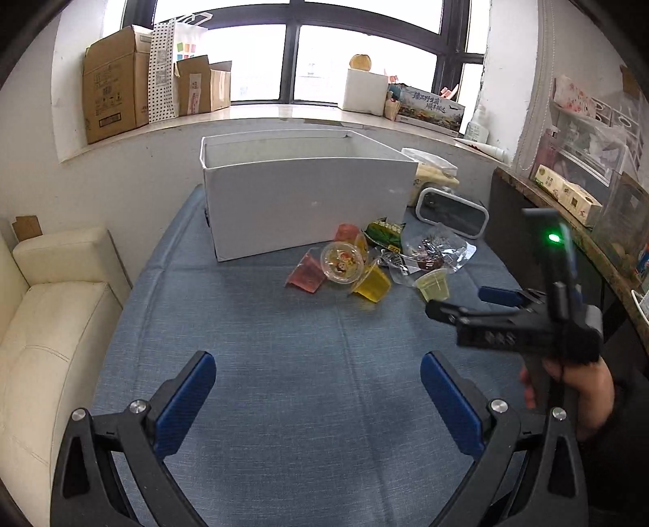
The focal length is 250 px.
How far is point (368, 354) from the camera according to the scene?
0.22 meters

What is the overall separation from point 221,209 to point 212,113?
1.944 feet

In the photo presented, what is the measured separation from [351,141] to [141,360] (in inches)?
19.53

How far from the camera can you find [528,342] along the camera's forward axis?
124 millimetres

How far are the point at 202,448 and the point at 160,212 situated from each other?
2.112 ft

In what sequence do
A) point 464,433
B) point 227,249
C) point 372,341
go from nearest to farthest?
1. point 464,433
2. point 372,341
3. point 227,249

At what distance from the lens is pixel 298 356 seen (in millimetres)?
214

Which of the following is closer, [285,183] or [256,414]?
[256,414]

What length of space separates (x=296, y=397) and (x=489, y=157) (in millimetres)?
860

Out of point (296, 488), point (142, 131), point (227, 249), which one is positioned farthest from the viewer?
point (142, 131)

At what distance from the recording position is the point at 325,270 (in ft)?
0.85

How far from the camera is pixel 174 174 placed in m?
0.51

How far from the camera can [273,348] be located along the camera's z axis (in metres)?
0.22

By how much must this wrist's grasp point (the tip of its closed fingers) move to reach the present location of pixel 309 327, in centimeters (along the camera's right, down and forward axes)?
(-1.0, 1.0, 10.7)

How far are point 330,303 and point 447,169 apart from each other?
1.232 ft

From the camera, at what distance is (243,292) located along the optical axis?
0.26m

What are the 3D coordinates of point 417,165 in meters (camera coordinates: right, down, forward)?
(0.140, -0.167, 0.313)

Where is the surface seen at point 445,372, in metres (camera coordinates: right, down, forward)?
(0.051, 0.037, 0.088)

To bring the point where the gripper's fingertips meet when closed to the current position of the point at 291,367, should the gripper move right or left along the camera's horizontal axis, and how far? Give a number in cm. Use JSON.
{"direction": "left", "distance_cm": 2.4}

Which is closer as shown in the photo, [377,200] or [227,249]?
[227,249]

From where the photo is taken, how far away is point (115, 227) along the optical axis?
22.26 inches

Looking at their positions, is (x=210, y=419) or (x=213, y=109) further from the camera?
(x=213, y=109)

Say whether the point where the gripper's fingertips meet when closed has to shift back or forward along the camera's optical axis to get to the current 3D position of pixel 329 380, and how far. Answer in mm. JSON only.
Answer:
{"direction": "forward", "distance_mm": 69}

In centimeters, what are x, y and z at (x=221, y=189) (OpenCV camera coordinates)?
(-10.2, -9.4, 23.1)

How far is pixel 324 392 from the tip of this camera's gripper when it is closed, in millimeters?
83

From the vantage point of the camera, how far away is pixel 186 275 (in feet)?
0.89

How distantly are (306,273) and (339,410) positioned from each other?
137 millimetres
